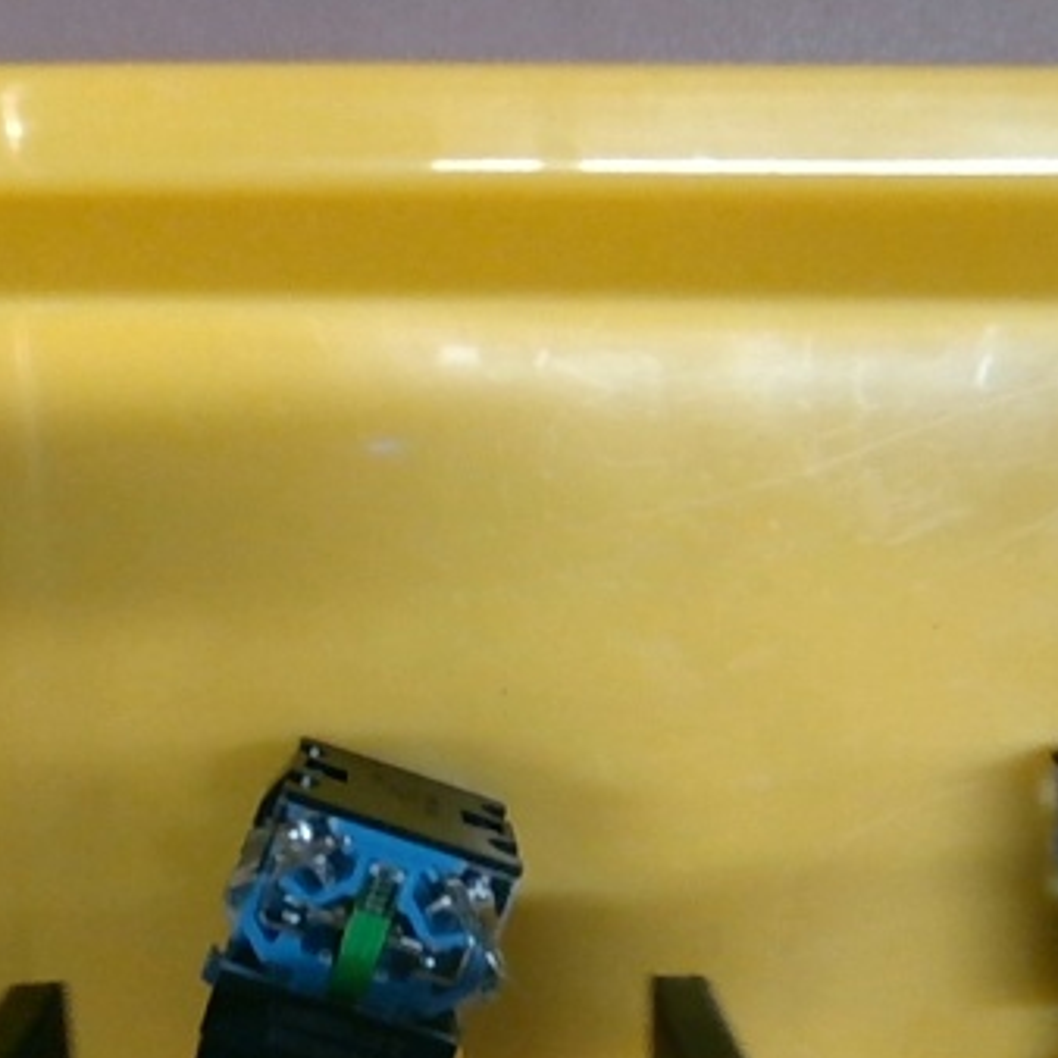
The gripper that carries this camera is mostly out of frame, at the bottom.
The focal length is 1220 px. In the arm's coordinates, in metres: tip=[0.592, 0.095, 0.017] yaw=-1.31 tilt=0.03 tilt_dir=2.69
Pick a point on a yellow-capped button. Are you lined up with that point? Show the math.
Yellow-capped button: at (370, 909)
Where the gripper would land: (359, 1025)
Gap right in the image ≈ 0.003 m
Gap up in the image ≈ 0.021 m
Image right, in the arm's axes = (cos(yaw), sin(yaw)) = (cos(-1.31), sin(-1.31)) = (0.258, -0.966)
Image up, in the arm's axes = (-sin(yaw), cos(yaw)) = (0.966, 0.258)
Move = gap right · image right + gap up · image up = 0.003 · (0.258, -0.966) + 0.021 · (0.966, 0.258) = (0.021, 0.003) m
Target = tip + move = (0.592, 0.095) + (0.021, 0.003) = (0.613, 0.098) m
Distance to move = √(0.021² + 0.003²) = 0.021 m
Lined up (within 0.02 m)? 0.021 ≥ 0.02, so no
